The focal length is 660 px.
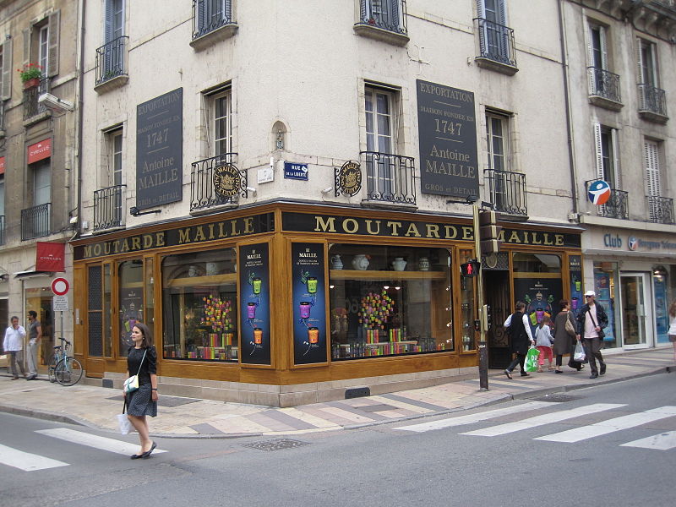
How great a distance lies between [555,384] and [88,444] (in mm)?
8365

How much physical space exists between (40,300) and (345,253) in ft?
32.5

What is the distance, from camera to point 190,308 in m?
13.6

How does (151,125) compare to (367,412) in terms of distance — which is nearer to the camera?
(367,412)

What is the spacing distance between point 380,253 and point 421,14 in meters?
5.19

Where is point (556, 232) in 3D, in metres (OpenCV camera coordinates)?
(5.38, -0.51, 16.17)

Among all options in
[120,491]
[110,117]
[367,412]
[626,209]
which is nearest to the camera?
[120,491]

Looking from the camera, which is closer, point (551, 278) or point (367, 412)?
point (367, 412)

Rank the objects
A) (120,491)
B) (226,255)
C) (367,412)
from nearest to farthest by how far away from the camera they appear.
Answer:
(120,491), (367,412), (226,255)

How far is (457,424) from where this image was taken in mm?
9312

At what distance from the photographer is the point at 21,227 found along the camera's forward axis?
59.9ft

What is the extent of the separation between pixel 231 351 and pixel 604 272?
10746mm

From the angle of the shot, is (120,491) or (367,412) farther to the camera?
(367,412)

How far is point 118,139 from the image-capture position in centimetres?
1588

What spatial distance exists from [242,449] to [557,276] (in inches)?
414

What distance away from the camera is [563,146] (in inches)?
659

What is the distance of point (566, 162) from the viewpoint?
55.0 ft

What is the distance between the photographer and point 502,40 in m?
15.5

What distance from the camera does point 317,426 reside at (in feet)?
32.2

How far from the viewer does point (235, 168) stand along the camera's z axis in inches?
473

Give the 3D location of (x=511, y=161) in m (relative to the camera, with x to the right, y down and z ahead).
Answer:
(4.13, -2.18, 15.62)

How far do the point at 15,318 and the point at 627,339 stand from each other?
1649 cm

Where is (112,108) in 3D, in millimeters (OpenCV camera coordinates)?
(-5304, -3413, 15461)
